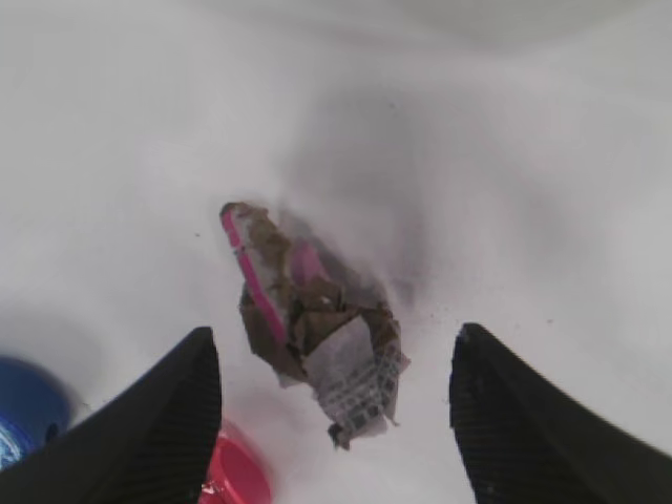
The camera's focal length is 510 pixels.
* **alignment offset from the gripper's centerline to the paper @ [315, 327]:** Left by 0.2in and up by 0.2in
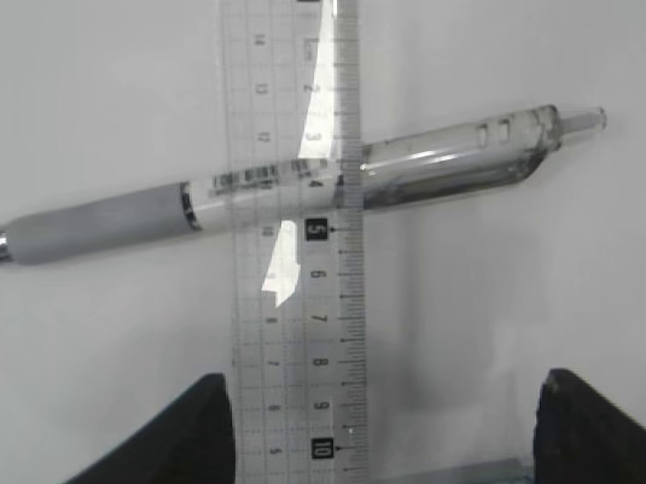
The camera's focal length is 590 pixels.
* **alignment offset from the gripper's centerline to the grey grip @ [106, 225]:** Left by 2.3in and up by 1.1in
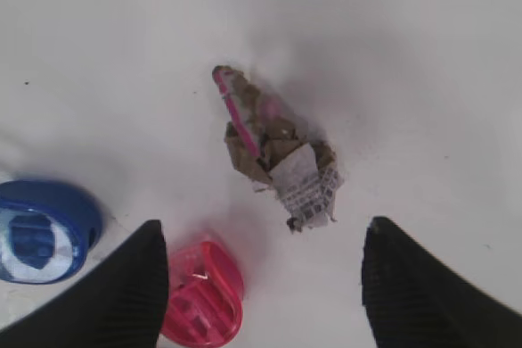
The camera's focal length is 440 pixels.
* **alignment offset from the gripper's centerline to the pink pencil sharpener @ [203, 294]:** Left by 0.9in and down by 2.1in
